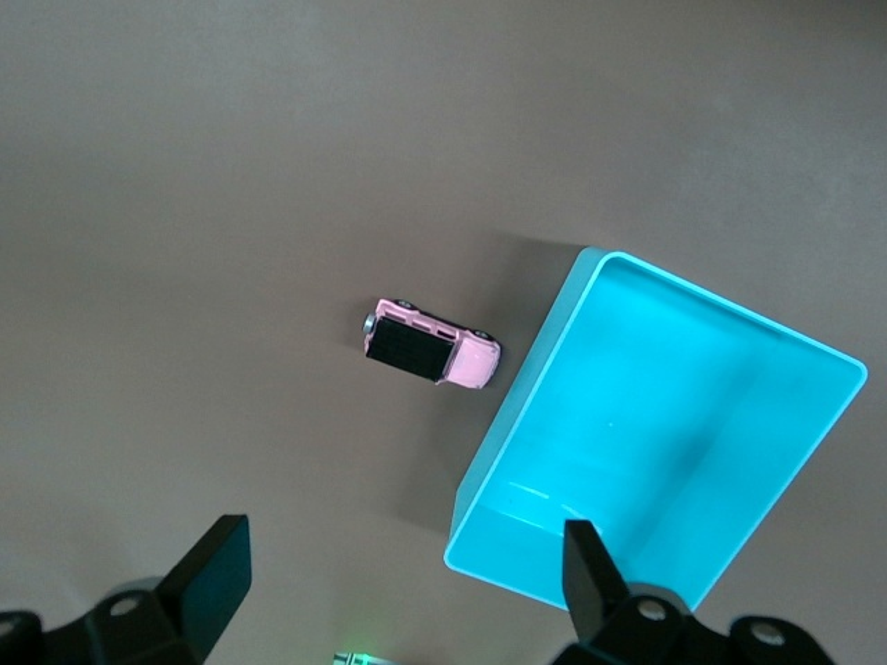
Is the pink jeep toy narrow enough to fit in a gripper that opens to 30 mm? Nope
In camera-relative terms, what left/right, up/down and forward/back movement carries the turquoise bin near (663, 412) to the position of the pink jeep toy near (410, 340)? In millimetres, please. Left by 251 mm, up by 74 mm and back by 60 mm
